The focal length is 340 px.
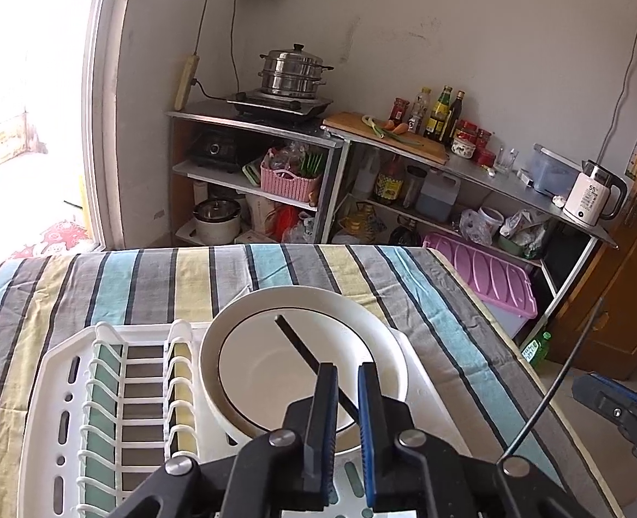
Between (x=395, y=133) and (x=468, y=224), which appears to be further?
(x=468, y=224)

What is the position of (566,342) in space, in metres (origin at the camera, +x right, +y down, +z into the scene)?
(1.224, 0.395, 1.295)

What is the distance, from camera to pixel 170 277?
1.291ft

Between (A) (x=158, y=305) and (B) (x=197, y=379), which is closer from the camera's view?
(B) (x=197, y=379)

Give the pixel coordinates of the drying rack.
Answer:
[35,450]

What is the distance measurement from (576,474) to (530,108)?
1490mm

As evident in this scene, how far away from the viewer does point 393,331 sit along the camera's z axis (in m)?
0.37

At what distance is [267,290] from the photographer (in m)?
0.29

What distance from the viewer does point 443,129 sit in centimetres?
132.8

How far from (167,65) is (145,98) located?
0.16 m

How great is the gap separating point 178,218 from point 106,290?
129.1 centimetres

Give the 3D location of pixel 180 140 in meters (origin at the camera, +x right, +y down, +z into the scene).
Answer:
(-0.614, -0.530, 1.336)

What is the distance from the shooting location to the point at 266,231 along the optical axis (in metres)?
1.62

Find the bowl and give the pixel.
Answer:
[267, 380]

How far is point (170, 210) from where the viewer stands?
1.50 meters

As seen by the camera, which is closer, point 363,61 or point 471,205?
point 363,61

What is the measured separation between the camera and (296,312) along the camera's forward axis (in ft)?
0.92

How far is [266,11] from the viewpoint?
1.31 metres

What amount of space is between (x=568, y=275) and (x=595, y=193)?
0.40 metres
